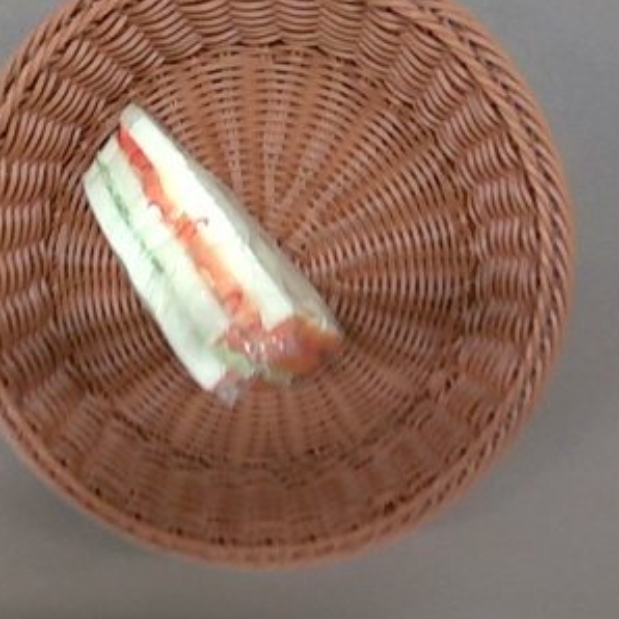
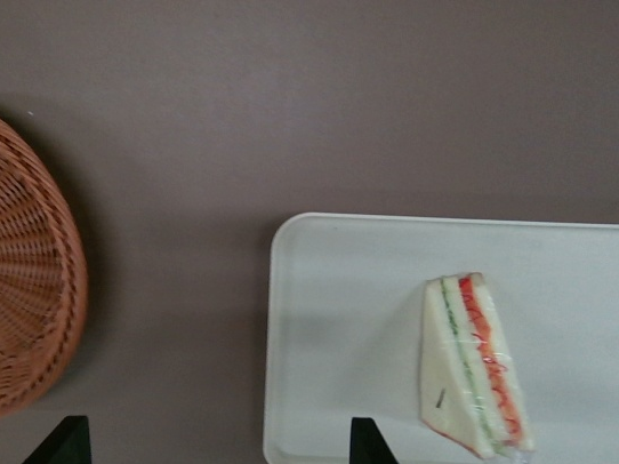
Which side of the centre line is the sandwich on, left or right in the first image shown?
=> left
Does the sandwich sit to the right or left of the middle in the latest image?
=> right
